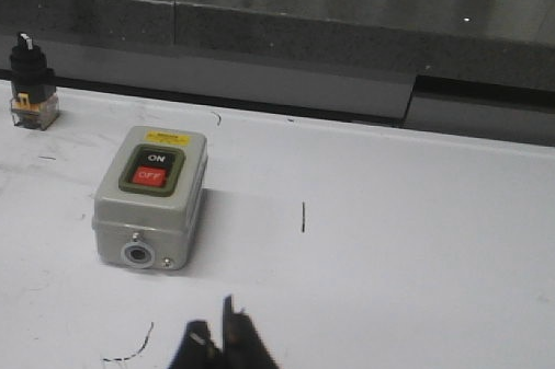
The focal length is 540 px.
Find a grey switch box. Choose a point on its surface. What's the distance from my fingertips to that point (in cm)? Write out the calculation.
Where the fingertips would meet: pixel (224, 360), depth ≈ 11.7 cm
Grey switch box: pixel (149, 193), depth ≈ 31.6 cm
Forward = object depth - fingertip depth = 31.6 - 11.7 = 19.9 cm
Right of the fingertips ≈ -3.9 cm
Down from the fingertips ≈ -4.3 cm
Total distance = sqrt(forward^2 + right^2 + down^2) = sqrt(19.9^2 + (-3.9)^2 + (-4.3)^2) = 20.7 cm
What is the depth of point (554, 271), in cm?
36.7
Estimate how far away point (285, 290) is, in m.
0.33
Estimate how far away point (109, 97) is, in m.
0.53
